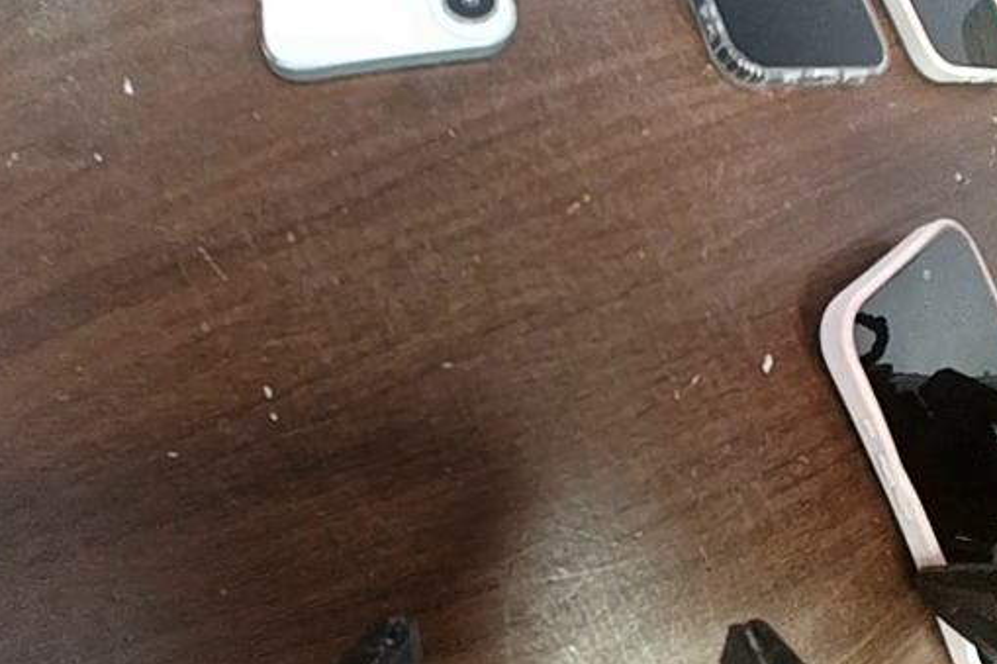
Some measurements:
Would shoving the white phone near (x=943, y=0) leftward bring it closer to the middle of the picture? yes
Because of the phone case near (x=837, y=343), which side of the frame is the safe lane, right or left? left
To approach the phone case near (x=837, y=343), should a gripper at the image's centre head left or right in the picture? right
